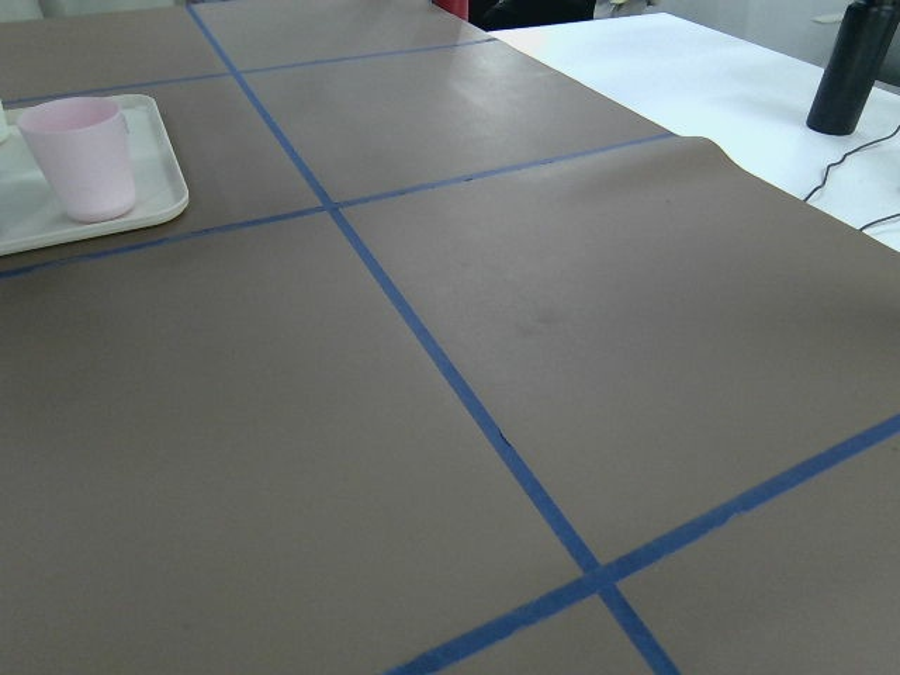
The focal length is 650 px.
### Quick one: depth of the tray?
Close to 55.2 cm.

### At what distance from the camera does the pale pink cup appear?
Around 49.3 cm.

### Does the width of the pale pink cup exceed 20 cm? Answer yes or no.
No

